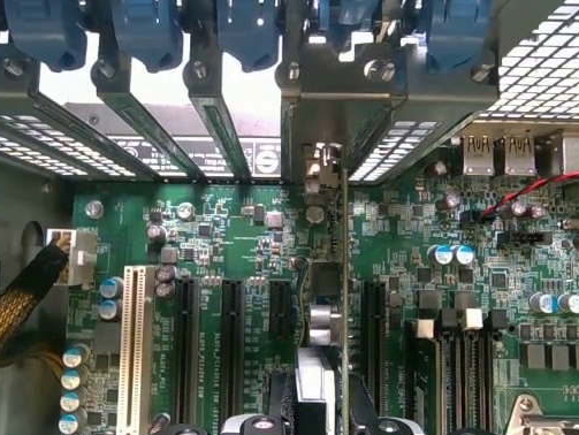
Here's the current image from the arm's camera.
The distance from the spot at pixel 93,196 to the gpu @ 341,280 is 12.5 cm.
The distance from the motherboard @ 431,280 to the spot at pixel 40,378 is 17.5 cm.
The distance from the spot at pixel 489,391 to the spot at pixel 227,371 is 11.5 cm.
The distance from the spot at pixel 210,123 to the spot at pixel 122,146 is 5.0 cm.
